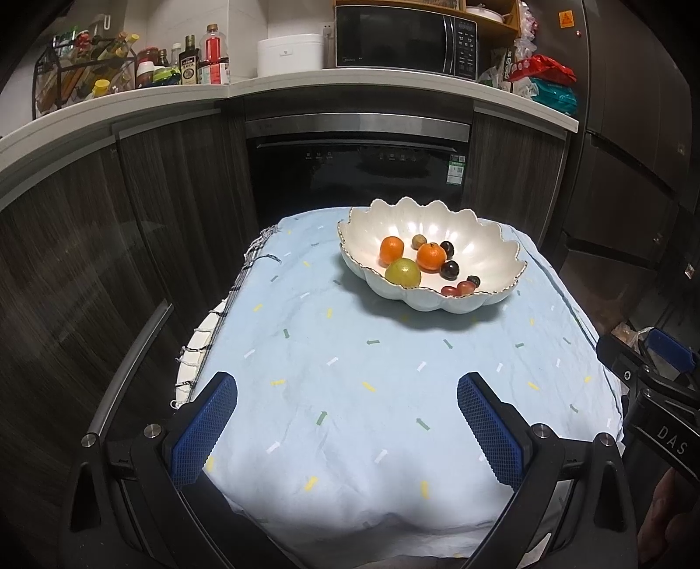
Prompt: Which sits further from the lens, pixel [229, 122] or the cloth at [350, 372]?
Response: Pixel [229, 122] is the more distant one.

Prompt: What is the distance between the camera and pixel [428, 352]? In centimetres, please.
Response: Its depth is about 29.2 cm.

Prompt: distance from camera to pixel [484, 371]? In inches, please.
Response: Close to 10.5 in.

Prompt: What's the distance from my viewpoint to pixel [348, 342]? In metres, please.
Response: Around 0.304 m.

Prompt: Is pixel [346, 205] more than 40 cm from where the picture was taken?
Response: yes

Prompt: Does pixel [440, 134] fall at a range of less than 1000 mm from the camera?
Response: yes

